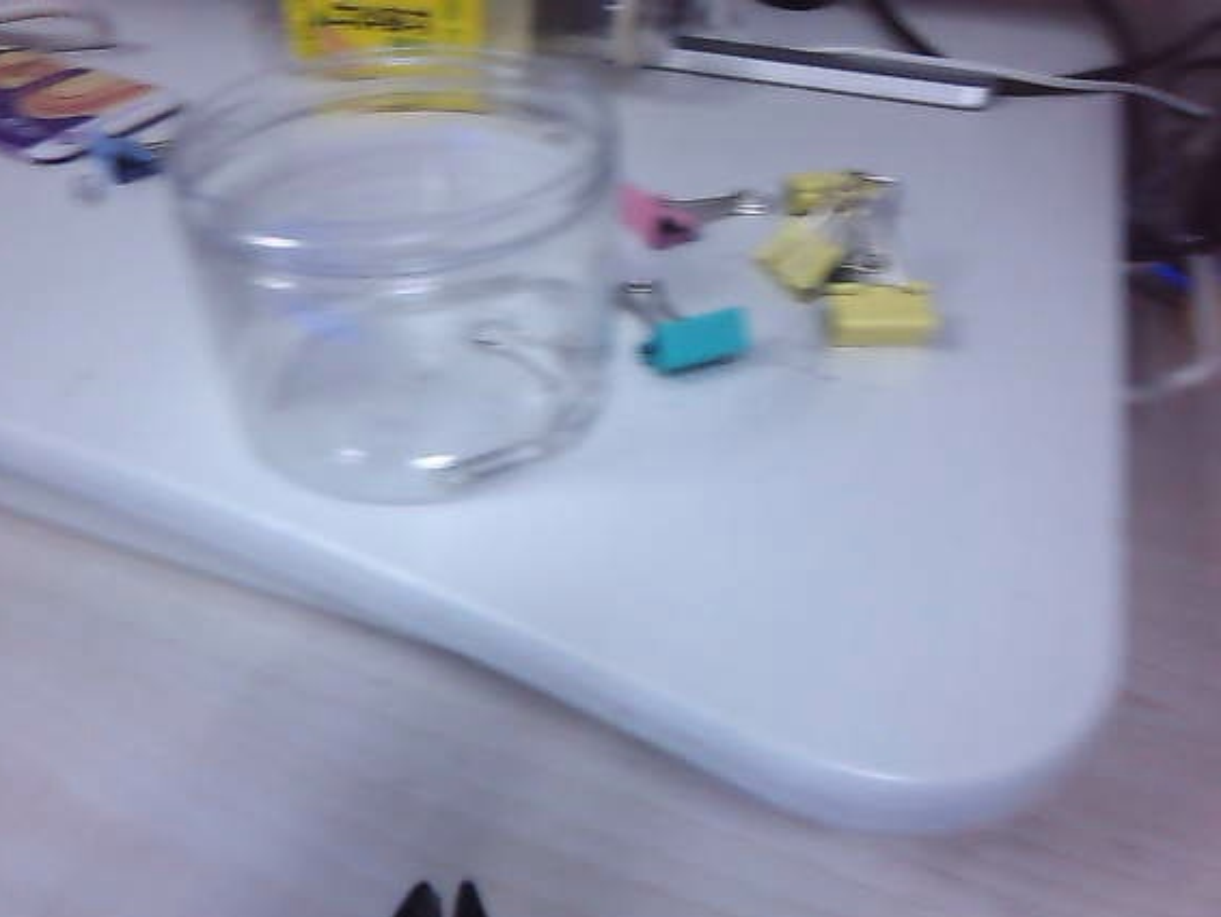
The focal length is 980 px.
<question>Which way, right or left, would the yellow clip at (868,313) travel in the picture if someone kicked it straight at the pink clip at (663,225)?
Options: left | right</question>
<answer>left</answer>
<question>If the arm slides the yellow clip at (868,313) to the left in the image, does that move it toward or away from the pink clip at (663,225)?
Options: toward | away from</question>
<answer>toward</answer>
